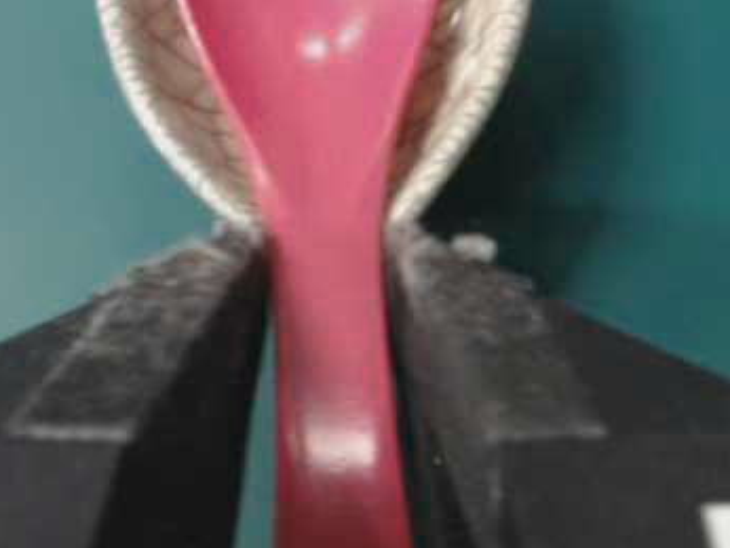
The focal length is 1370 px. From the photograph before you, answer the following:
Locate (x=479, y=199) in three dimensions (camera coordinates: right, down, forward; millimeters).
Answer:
(17, -11, 202)

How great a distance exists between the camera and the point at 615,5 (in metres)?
0.22

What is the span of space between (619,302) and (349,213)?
0.141ft

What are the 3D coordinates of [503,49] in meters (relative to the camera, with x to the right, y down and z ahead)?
(0.018, -0.030, 0.183)

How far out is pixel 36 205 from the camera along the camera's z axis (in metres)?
0.21

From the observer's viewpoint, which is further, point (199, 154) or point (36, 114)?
point (36, 114)

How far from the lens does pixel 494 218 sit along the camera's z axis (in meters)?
0.20

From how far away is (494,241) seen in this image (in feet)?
0.65

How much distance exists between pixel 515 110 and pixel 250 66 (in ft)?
0.14

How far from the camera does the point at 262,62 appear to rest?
7.53 inches

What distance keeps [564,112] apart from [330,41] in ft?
0.13

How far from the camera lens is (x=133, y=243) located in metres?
0.20

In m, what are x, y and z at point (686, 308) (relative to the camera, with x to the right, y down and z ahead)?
(0.045, 0.005, 0.191)

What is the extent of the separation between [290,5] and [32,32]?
0.05 meters

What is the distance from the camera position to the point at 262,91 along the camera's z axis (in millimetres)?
189

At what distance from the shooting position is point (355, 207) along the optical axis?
0.578ft

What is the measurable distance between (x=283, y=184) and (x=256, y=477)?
40mm

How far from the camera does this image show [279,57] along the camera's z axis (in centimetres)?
19.2

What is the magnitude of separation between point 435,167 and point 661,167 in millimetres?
39
